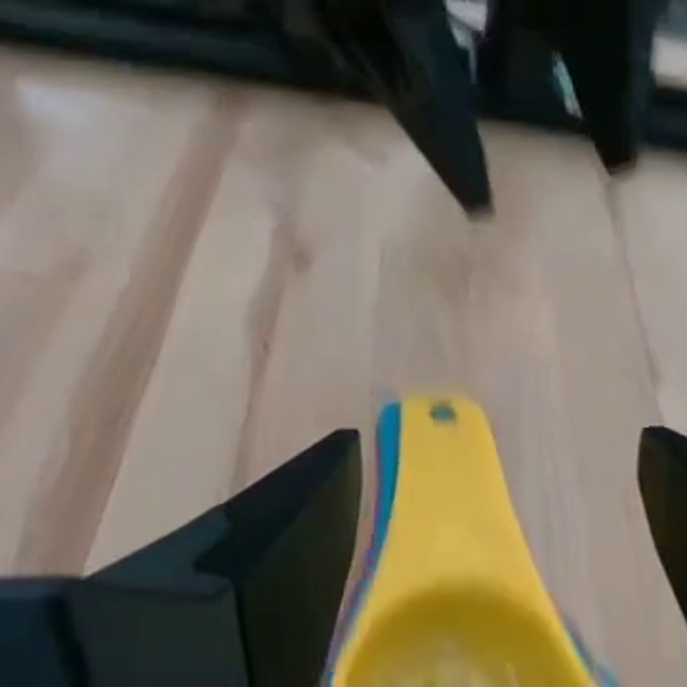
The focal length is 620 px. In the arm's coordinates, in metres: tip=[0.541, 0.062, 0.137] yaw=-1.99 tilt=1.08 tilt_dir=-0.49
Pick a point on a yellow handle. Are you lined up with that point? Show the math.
Yellow handle: at (436, 499)
Going straight down, the gripper lands at: (442, 592)
Error right in the picture ≈ -0.001 m
Error up in the picture ≈ 0.028 m
Picture right, in the arm's axes = (cos(yaw), sin(yaw)) = (cos(-1.99), sin(-1.99)) = (-0.407, -0.913)
Picture up, in the arm's axes = (-sin(yaw), cos(yaw)) = (0.913, -0.407)
Move = error right · picture right + error up · picture up = -0.001 · (-0.407, -0.913) + 0.028 · (0.913, -0.407) = (0.026, -0.010) m
Target = tip + move = (0.541, 0.062) + (0.026, -0.010) = (0.567, 0.052) m
Distance to move = √(0.026² + (-0.010)²) = 0.028 m
Lined up (within 0.02 m)? 0.028 ≥ 0.02, so no
